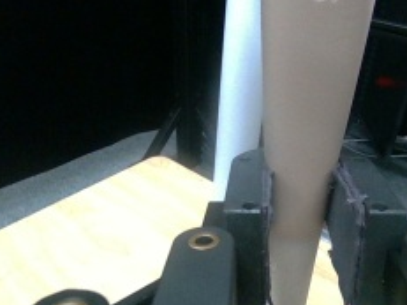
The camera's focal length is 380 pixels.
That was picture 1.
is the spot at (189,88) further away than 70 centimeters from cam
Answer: yep
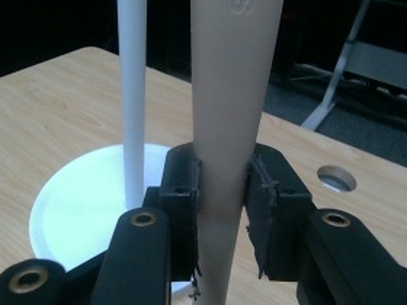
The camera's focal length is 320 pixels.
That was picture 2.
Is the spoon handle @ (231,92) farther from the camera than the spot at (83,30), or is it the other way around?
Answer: My answer is the spot at (83,30).
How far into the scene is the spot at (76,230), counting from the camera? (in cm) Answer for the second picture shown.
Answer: That's 30 centimeters.
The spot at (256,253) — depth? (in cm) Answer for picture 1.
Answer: It's roughly 8 centimeters from the lens.
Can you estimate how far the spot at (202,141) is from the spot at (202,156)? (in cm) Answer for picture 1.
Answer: 8 centimeters or so.
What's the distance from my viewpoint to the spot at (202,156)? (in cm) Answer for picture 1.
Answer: Looks like 187 centimeters.
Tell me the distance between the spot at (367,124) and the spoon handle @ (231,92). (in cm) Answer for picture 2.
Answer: It comes to 193 centimeters.
